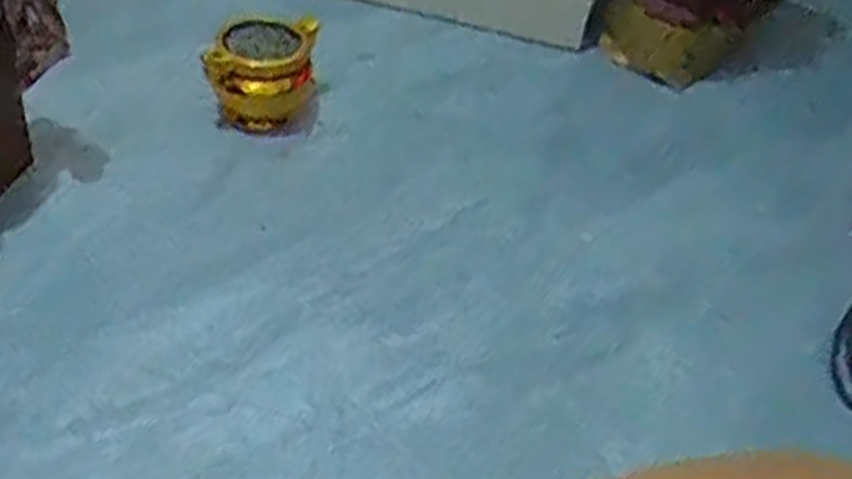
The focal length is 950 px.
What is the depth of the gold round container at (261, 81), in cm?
141.2
